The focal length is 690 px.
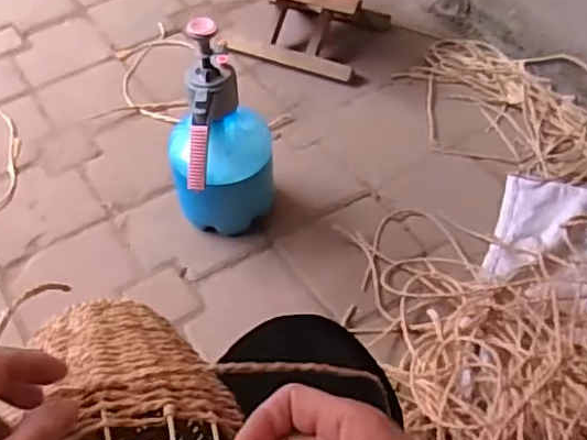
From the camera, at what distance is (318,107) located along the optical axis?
1358 millimetres

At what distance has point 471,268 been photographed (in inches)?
44.24

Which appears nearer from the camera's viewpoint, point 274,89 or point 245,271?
point 245,271

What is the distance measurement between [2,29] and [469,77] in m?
1.053

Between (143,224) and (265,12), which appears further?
(265,12)

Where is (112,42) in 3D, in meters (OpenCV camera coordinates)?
(-0.403, -0.397, 1.508)

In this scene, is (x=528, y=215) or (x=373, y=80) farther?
(x=373, y=80)

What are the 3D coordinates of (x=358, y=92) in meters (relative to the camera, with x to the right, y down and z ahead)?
(0.125, -0.250, 1.383)

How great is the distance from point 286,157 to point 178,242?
0.925 ft

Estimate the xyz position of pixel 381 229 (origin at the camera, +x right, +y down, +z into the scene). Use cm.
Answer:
(14.5, 1.6, 117.8)

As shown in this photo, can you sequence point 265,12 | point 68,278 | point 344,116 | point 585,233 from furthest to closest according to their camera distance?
point 265,12, point 344,116, point 585,233, point 68,278

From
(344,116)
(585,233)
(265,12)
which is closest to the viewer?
(585,233)

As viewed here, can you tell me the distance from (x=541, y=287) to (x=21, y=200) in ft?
2.883

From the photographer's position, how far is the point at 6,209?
1184 millimetres

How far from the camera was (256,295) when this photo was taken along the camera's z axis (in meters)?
1.078

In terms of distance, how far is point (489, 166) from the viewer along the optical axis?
128.8 cm

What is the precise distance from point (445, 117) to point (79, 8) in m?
0.876

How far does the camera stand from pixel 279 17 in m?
1.468

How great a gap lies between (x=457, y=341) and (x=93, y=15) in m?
1.114

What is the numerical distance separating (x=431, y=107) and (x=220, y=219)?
20.09 inches

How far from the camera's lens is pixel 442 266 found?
112.3cm

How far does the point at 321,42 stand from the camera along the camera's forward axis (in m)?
1.443

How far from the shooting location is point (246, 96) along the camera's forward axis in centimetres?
141.4
